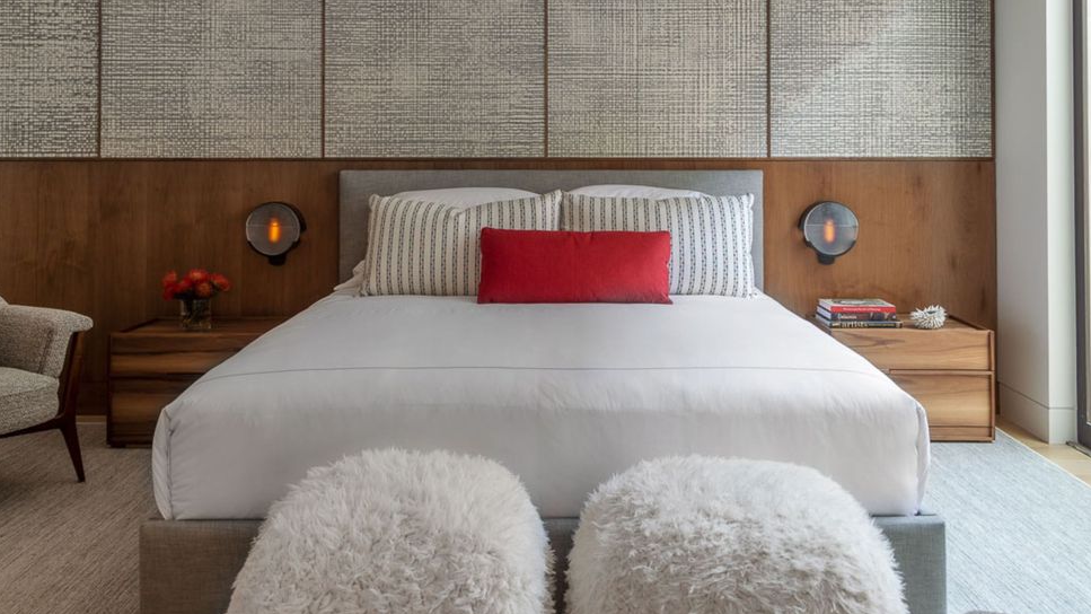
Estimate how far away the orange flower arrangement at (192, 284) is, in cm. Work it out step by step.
Edges: (162, 285), (230, 284)
Actual span ≈ 27.7 cm
Span in pixels = √((230 − 162)² + (285 − 284)²) = 68 px
Focal length ≈ 810 px
Depth = focal length × actual span / span in pixels = 810 × 27.7 / 68 = 330.0 cm
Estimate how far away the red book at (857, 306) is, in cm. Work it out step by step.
Edges: (818, 305), (895, 306)
Actual span ≈ 31.3 cm
Span in pixels = √((895 − 818)² + (306 − 305)²) = 77 px
Depth = focal length × actual span / span in pixels = 810 × 31.3 / 77 = 329.3 cm
